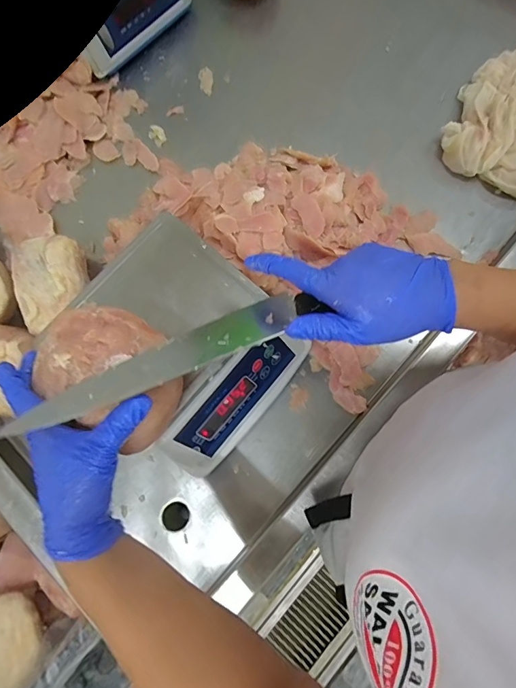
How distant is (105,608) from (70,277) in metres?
0.380

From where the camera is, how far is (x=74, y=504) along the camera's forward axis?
0.316 m

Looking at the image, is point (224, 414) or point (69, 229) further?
point (69, 229)

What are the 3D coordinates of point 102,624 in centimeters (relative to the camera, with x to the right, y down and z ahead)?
(-11.0, 19.8, 31.3)

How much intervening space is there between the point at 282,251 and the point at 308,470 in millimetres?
292

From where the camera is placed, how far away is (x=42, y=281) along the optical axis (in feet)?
1.726

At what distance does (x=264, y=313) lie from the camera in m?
0.393

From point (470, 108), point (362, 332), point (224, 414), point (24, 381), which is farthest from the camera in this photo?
point (470, 108)

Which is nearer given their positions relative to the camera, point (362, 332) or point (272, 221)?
point (362, 332)

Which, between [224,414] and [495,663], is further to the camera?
[224,414]

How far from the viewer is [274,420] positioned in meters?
0.558

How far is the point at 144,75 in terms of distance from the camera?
2.232ft

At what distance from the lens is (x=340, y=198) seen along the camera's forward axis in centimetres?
56.3

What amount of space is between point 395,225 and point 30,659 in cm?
88.3

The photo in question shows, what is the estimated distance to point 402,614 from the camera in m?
0.219

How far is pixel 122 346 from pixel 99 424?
68 millimetres

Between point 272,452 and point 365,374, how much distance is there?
0.538ft

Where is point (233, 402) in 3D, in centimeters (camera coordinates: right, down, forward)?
(-2.8, 6.7, 49.5)

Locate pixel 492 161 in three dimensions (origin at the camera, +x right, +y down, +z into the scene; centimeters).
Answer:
(35.2, -27.5, 55.9)

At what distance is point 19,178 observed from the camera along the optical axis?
62.4 centimetres

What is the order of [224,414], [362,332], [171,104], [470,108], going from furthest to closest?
1. [171,104]
2. [470,108]
3. [224,414]
4. [362,332]

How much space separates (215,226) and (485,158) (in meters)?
0.415

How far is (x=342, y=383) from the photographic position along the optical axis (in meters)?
0.547
